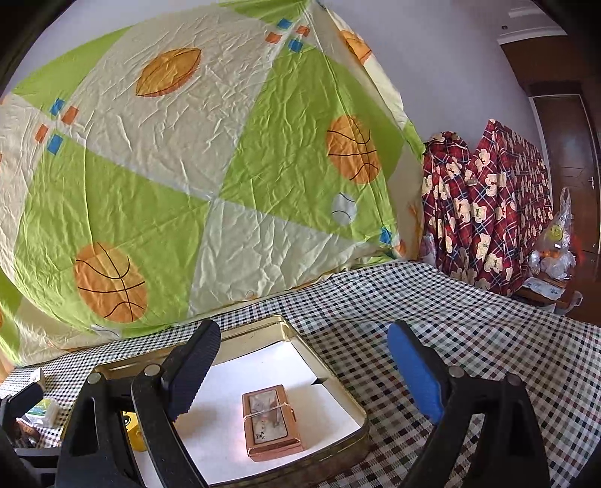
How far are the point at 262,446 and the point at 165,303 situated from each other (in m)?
0.32

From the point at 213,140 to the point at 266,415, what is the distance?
0.41 metres

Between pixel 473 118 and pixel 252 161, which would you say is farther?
pixel 473 118

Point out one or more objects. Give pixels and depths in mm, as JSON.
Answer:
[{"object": "checked cloth", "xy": [469, 338], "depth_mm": 209}]

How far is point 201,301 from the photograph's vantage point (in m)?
0.39

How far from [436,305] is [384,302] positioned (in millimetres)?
86

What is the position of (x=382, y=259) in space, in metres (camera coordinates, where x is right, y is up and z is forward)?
(0.182, -0.003, 0.508)

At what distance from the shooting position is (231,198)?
0.38 metres

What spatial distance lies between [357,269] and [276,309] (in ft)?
0.62

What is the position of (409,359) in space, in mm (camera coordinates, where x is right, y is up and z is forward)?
(45, -43, 84)

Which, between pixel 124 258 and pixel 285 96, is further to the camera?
pixel 285 96

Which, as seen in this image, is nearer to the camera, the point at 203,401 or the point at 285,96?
the point at 203,401

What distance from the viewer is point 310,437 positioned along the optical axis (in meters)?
0.14

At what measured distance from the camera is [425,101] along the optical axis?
531 mm

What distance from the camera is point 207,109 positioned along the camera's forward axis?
330 mm

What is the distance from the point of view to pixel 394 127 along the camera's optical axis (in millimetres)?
518

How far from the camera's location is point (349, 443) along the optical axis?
106 mm

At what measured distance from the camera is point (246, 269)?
40.8 cm
